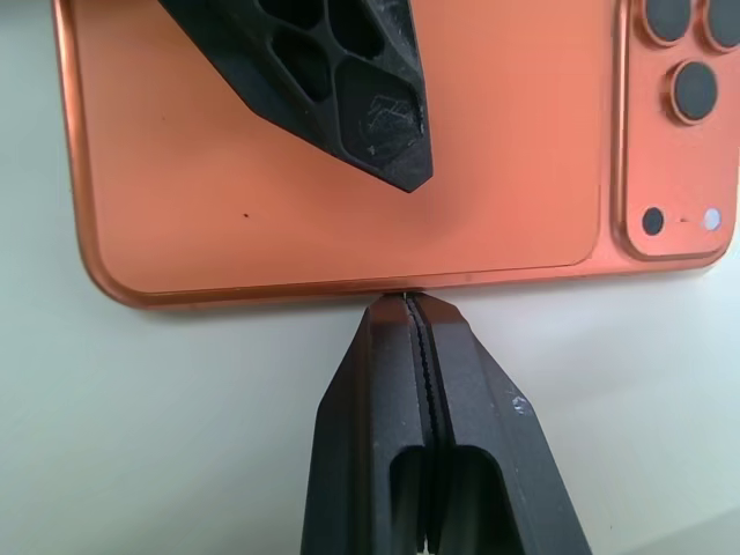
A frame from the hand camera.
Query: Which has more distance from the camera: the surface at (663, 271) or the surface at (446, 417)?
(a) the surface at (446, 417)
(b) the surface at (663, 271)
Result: (b)
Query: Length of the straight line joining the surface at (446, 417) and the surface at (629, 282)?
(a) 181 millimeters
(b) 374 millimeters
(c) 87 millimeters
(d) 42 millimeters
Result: (c)
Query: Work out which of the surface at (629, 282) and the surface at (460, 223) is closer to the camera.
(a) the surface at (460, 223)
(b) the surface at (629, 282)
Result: (a)
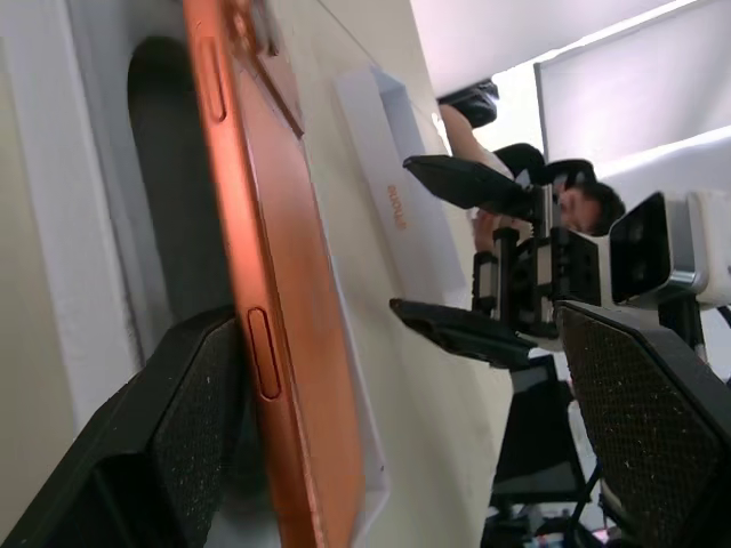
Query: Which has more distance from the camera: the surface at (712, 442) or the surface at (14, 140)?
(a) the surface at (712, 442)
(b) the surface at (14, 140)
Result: (b)
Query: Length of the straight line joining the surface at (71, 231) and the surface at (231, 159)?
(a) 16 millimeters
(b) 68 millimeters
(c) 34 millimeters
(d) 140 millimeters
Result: (c)
